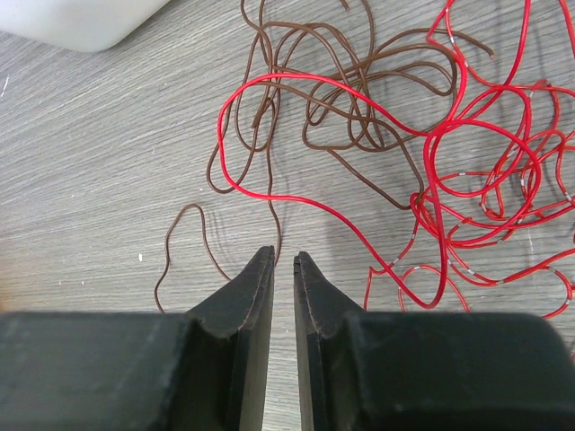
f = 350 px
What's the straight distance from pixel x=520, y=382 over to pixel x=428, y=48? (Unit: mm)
169mm

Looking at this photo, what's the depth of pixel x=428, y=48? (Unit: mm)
164mm

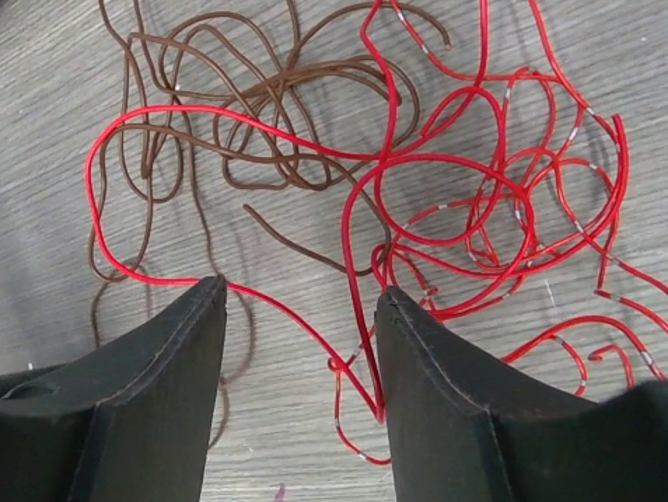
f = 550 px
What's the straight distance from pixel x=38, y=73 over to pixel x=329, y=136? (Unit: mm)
148mm

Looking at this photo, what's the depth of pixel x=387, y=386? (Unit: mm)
127mm

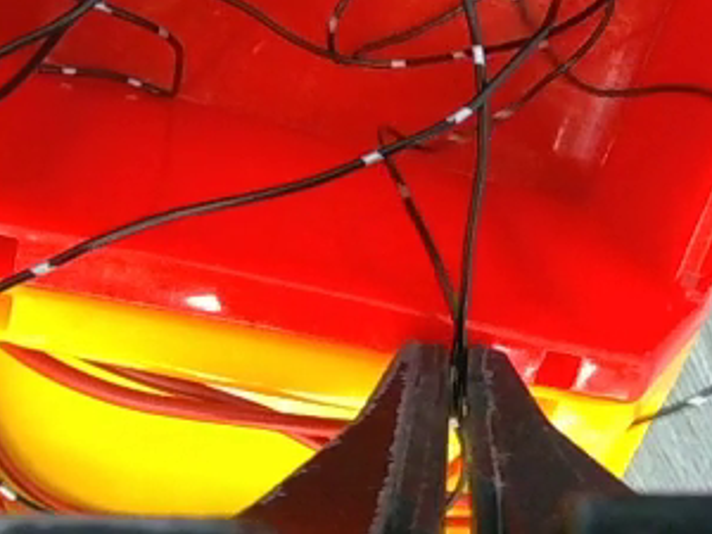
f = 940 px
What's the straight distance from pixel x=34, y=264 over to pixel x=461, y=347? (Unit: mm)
69mm

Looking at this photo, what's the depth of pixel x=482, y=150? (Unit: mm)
196mm

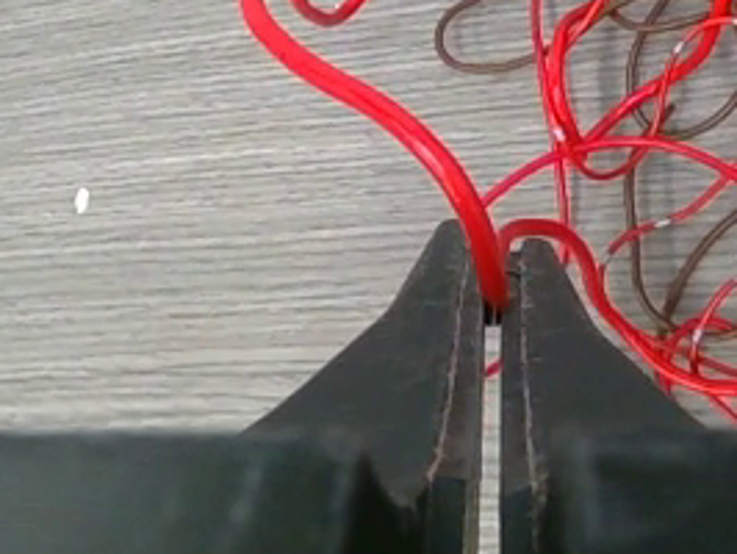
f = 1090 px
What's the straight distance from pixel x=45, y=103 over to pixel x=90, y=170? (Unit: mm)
24mm

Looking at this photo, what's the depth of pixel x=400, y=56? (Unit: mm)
247mm

